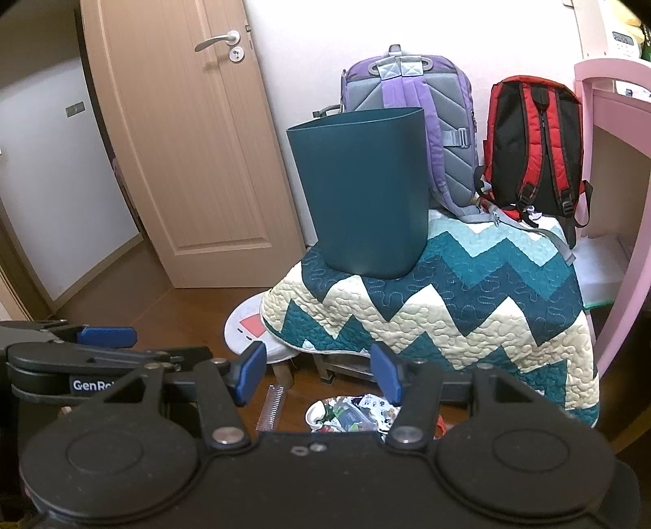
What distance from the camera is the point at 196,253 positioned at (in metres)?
1.292

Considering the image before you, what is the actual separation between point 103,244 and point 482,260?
259.3 centimetres

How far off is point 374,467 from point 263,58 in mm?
1117

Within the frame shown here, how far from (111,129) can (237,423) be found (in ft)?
4.746

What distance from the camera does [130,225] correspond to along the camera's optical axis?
2.248 metres

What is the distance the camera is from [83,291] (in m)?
1.796

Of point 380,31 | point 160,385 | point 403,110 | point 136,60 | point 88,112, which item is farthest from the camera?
point 88,112

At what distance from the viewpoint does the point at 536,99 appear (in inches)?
19.77

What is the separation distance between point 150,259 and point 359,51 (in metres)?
1.876

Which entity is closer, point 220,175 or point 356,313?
point 356,313

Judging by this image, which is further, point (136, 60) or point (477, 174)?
point (136, 60)

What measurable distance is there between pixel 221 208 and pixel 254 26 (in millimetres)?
711

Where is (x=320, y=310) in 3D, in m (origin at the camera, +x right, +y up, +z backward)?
(-0.001, -0.074, -0.640)

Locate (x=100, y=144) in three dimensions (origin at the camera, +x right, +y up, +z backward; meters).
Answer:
(-1.760, 1.045, -1.784)

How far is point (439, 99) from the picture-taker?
556 millimetres

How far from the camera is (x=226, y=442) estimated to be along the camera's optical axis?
2.06 inches

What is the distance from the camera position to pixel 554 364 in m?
0.417

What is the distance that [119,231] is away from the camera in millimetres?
2156

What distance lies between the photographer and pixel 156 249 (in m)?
1.347

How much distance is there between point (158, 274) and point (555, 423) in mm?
1949

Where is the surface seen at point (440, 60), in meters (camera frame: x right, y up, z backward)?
(0.264, 0.476, -0.508)

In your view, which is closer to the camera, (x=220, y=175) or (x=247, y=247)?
(x=220, y=175)

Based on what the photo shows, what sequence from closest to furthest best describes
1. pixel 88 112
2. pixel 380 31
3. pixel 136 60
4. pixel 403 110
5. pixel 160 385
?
1. pixel 160 385
2. pixel 403 110
3. pixel 380 31
4. pixel 136 60
5. pixel 88 112
